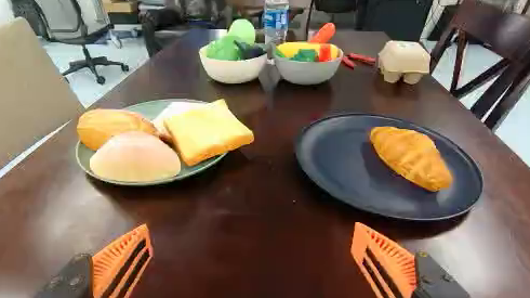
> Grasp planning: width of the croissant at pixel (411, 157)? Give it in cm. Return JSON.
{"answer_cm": 7.0}
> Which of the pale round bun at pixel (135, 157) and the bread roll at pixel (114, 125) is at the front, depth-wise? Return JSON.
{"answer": "pale round bun"}
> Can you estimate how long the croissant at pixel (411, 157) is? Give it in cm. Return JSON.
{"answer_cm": 13.1}
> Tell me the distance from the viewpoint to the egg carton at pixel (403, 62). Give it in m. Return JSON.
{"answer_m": 0.601}
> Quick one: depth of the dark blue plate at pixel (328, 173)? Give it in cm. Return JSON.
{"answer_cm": 37.1}
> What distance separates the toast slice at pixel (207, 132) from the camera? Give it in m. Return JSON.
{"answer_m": 0.395}
